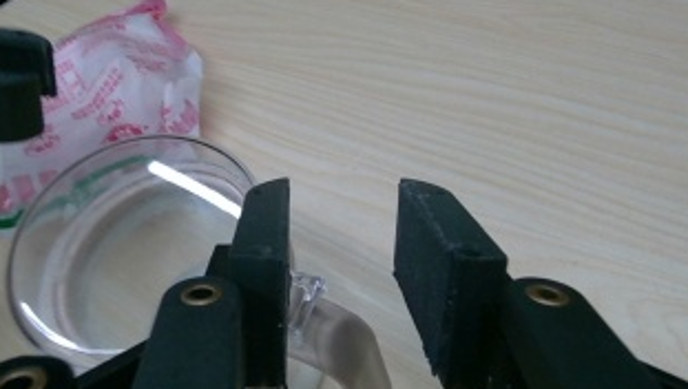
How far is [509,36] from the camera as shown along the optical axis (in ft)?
1.07

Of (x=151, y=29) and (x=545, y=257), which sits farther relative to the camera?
(x=151, y=29)

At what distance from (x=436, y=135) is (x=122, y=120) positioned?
7.22 inches

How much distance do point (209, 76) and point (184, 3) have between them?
0.361 ft

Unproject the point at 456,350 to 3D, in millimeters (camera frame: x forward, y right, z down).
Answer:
(79, 18, 25)

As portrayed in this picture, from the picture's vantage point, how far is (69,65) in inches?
11.94

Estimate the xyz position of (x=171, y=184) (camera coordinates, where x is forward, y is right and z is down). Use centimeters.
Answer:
(15.6, -5.8, -0.3)

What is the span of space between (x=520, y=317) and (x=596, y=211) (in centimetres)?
20.0

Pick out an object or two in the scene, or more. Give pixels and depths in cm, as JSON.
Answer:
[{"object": "packet", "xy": [105, 89], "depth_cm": 28.3}]

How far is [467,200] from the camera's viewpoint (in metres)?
0.26

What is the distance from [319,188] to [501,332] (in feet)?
0.65

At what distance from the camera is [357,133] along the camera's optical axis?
29.1 centimetres

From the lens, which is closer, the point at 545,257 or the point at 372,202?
the point at 545,257

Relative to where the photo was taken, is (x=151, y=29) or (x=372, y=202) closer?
(x=372, y=202)

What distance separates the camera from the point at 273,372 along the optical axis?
0.244 ft

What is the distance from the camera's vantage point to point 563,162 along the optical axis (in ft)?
0.86

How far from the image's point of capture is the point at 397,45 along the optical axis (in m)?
0.34

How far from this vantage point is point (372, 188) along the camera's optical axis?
0.27 metres
